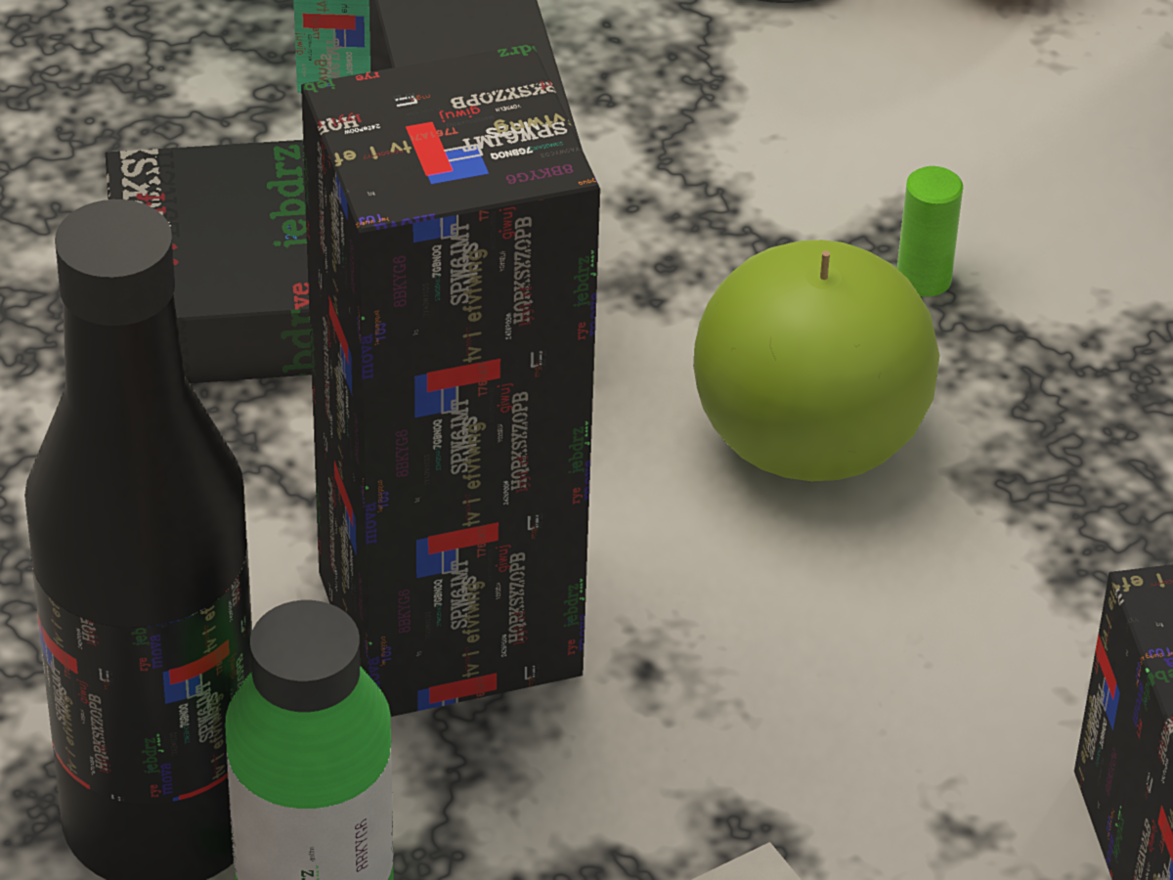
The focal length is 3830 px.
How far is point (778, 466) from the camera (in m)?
1.23
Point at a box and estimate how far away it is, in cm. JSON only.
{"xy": [453, 371], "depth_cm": 108.0}
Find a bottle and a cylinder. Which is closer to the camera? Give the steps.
Bottle: pixel (309, 753), depth ≈ 105.5 cm
Cylinder: pixel (930, 229), depth ≈ 129.5 cm
Compare the depths: 105.5 < 129.5
Closer: bottle
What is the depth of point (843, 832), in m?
1.15
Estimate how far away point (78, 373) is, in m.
1.00
